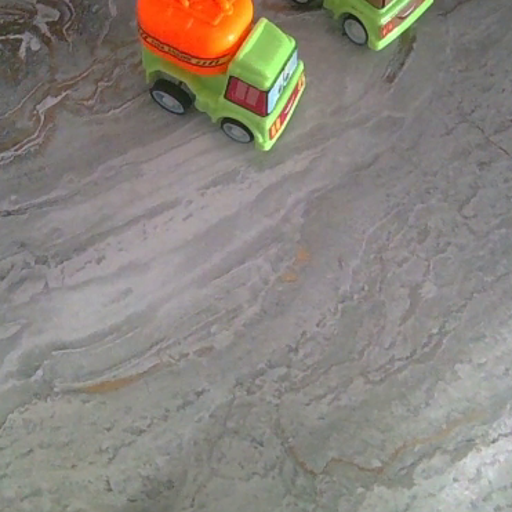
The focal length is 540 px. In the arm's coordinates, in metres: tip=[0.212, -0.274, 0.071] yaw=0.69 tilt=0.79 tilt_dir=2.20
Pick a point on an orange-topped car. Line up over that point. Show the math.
Orange-topped car: pixel (222, 65)
Spot straight below the gripper: (243, 405)
Error right in the image ≈ -0.008 m
Error up in the image ≈ 0.086 m
Image right, in the arm's axes = (cos(yaw), sin(yaw)) = (cos(0.69), sin(0.69)) = (0.771, 0.637)
Image up, in the arm's axes = (-sin(yaw), cos(yaw)) = (-0.637, 0.771)
Move = error right · image right + error up · image up = -0.008 · (0.771, 0.637) + 0.086 · (-0.637, 0.771) = (-0.061, 0.061) m
New position = tip + move = (0.212, -0.274) + (-0.061, 0.061) = (0.151, -0.213) m
Length of the move = √((-0.061)² + 0.061²) = 0.086 m
Already lined up (within 0.02 m)? 0.086 ≥ 0.02, so no
